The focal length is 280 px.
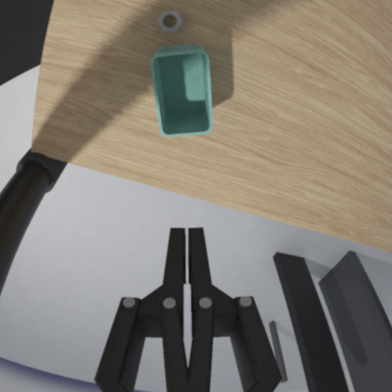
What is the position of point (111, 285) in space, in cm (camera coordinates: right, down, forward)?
(-57.1, 61.4, 179.3)

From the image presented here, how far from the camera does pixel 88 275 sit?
67.65 inches

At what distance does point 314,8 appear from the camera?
0.352 metres

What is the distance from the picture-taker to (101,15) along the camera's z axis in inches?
13.73

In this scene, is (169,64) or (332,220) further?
(332,220)

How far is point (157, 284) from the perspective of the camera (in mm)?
1798

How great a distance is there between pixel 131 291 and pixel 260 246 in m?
0.930

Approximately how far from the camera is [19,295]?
1.895m

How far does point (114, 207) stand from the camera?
4.529 ft

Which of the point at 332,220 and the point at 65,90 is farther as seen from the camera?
the point at 332,220

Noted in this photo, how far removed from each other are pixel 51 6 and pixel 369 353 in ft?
7.523

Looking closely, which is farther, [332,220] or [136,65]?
[332,220]

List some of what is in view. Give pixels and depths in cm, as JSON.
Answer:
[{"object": "bin", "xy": [182, 90], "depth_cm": 43.1}, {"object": "nut", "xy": [166, 27], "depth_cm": 35.6}]

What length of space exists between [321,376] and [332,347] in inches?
8.15

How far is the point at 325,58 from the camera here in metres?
0.403

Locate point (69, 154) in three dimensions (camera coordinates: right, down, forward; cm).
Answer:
(-23.9, -7.9, 49.1)

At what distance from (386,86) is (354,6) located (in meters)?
0.171

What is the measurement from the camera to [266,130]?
485 mm
